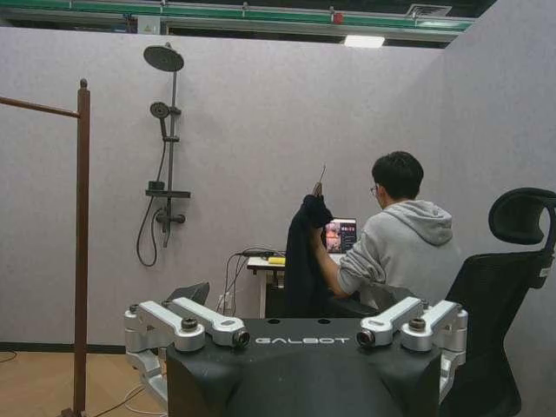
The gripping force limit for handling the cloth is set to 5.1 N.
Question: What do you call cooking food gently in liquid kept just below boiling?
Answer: Simmering

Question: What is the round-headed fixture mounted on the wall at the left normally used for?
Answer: Showering

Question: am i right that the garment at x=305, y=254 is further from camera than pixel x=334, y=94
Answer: No.

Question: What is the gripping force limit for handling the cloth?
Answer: The gripping force limit is 5.1 N.

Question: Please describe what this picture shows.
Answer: A person in a grey hoodie sits at a desk with a laptop and holds up a dark cloth item, with a shower fixture on the wall and part of a Galbot robot in the foreground.

